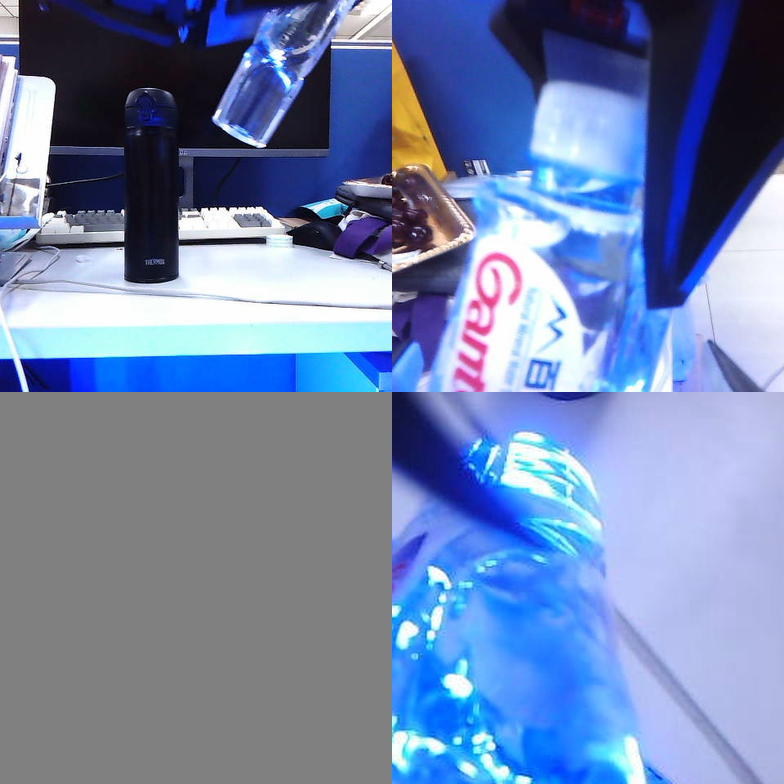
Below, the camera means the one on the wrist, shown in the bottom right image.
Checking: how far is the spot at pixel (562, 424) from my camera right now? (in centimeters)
About 39 cm

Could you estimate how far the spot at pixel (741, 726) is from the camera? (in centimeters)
About 35 cm

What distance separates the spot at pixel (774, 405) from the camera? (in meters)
About 0.37 m

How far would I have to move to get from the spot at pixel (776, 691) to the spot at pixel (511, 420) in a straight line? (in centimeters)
About 21 cm

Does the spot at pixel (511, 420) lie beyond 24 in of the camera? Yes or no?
No

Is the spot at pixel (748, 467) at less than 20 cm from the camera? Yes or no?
No

